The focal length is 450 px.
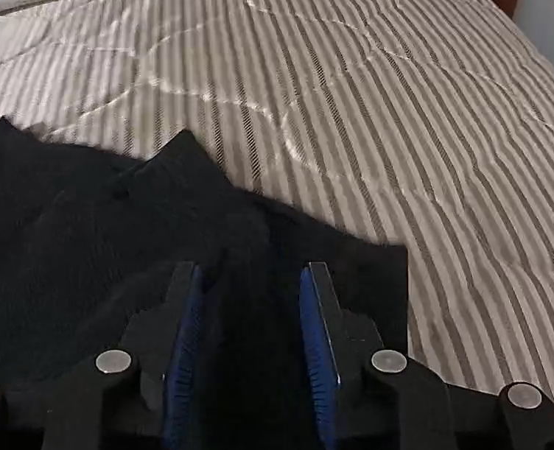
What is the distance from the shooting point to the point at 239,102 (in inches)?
9.68

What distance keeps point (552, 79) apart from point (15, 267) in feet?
1.12

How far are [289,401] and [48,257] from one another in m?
0.11

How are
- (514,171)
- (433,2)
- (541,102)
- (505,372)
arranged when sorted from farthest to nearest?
(433,2) > (541,102) > (514,171) > (505,372)

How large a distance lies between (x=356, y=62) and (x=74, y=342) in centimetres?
22.2

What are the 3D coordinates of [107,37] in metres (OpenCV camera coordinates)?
(-0.119, -0.130, 0.284)

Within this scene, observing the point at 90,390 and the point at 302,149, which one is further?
the point at 302,149

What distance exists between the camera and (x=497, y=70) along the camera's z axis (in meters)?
0.27

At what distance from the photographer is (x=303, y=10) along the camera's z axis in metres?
0.30

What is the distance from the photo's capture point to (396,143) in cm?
23.0

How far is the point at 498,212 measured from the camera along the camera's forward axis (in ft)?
0.67

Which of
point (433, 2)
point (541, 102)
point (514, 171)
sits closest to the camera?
point (514, 171)

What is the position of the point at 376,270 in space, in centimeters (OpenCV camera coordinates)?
(4.0, 1.9, 17.7)

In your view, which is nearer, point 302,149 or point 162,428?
point 162,428

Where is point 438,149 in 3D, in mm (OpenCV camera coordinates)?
(86, -38, 227)

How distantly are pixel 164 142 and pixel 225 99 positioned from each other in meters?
0.04

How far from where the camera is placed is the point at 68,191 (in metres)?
0.20

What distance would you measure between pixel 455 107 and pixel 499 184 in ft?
0.19

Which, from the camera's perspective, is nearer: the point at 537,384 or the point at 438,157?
the point at 537,384

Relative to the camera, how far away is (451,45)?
279mm

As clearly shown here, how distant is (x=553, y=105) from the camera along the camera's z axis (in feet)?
0.82

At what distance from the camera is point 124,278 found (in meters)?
0.17

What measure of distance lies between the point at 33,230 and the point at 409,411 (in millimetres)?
175
